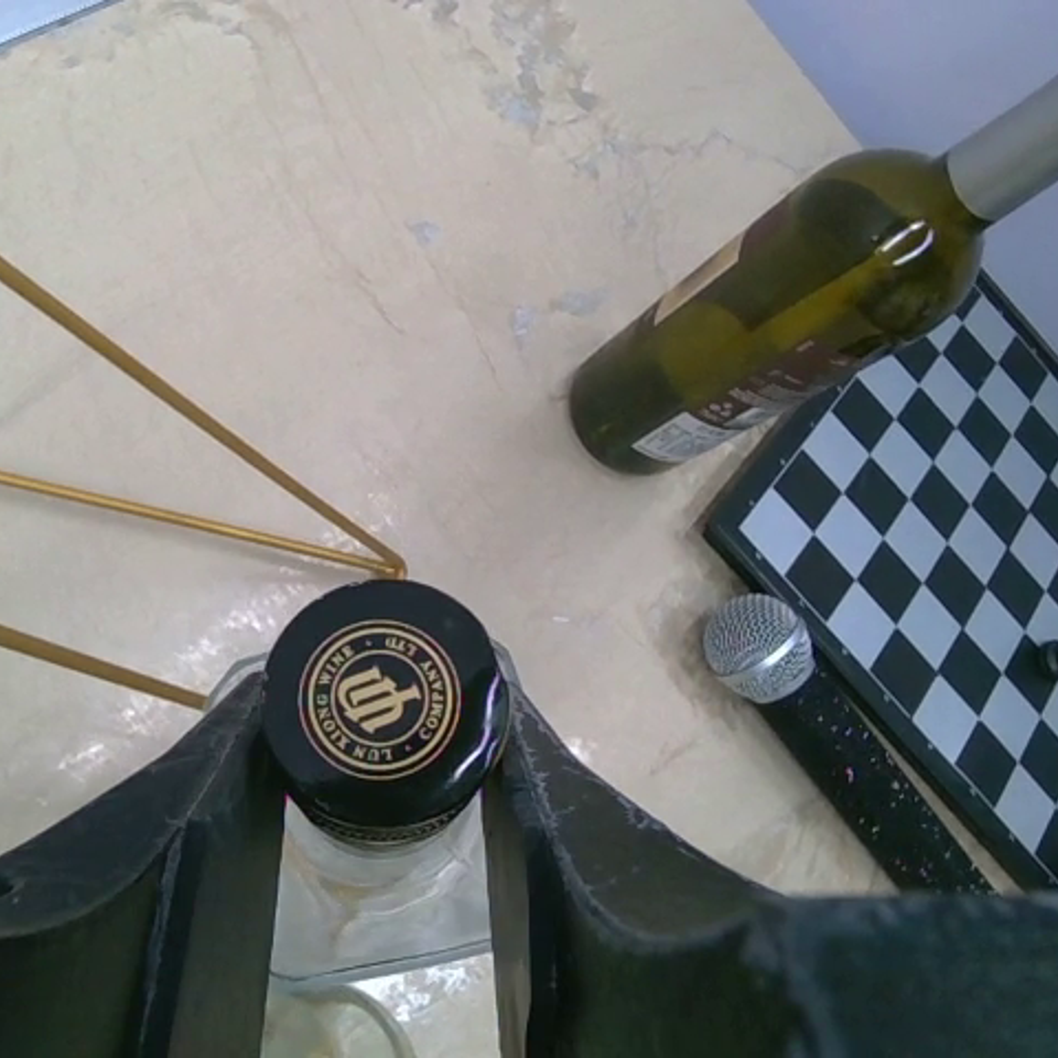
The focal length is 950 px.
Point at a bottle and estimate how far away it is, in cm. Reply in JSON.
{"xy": [845, 274], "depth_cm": 33.7}
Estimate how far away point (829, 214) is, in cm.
33.6
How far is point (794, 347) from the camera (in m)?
0.366
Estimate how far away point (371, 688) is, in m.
0.107
